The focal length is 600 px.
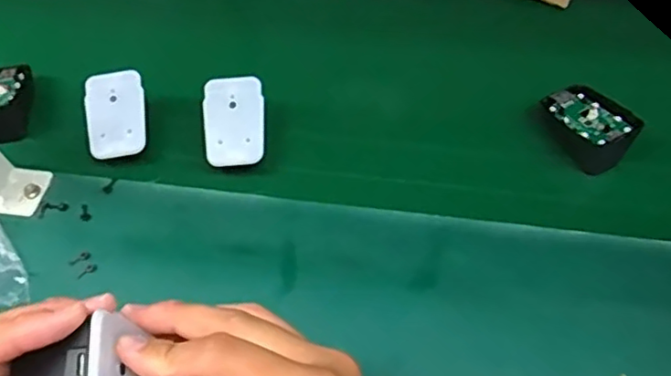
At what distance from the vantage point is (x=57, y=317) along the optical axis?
0.229 m

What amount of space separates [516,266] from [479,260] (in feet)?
0.077

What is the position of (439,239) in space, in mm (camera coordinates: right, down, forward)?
(71, 35, 413)

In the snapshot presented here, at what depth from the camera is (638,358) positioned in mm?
367

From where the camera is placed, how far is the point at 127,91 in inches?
18.47

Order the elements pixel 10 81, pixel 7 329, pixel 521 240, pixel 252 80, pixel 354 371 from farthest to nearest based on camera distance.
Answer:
1. pixel 10 81
2. pixel 252 80
3. pixel 521 240
4. pixel 354 371
5. pixel 7 329

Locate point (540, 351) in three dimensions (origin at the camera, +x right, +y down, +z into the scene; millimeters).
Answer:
(127, 101, 372)

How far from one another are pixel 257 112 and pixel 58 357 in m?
0.256

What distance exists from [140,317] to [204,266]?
0.152 m

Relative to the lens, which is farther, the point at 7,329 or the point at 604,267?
the point at 604,267

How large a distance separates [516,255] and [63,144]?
1.171 ft

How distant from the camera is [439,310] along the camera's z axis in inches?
15.17

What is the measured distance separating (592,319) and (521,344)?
0.048m

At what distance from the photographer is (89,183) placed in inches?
18.06

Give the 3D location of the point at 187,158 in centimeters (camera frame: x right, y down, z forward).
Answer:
(-11.5, -2.3, 46.7)

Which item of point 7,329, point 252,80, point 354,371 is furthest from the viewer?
point 252,80

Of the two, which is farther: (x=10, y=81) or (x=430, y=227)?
(x=10, y=81)

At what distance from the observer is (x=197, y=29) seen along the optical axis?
552mm

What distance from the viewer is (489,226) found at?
415mm

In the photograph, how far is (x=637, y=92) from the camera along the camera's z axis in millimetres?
504

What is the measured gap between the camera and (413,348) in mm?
375

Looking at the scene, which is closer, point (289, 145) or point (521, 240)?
point (521, 240)

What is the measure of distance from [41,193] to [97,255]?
0.077 metres
